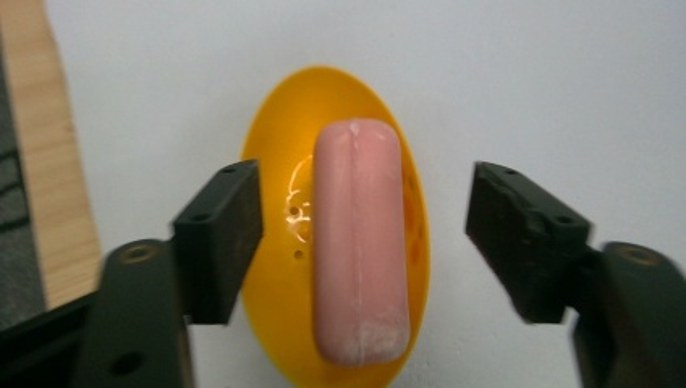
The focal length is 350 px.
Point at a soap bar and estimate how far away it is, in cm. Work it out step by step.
Pixel: (358, 219)
Edges: (358, 120), (362, 364)
Apparent size = sqrt((362 - 358)**2 + (364 - 120)**2) = 244 px
Real size ~ 7.9 cm
Depth = focal length * real size / apparent size = 350 * 7.9 / 244 = 11.3 cm
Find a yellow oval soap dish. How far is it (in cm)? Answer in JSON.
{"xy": [321, 97], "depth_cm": 15.3}
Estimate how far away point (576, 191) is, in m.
0.199
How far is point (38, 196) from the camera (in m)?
0.193
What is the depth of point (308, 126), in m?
0.157
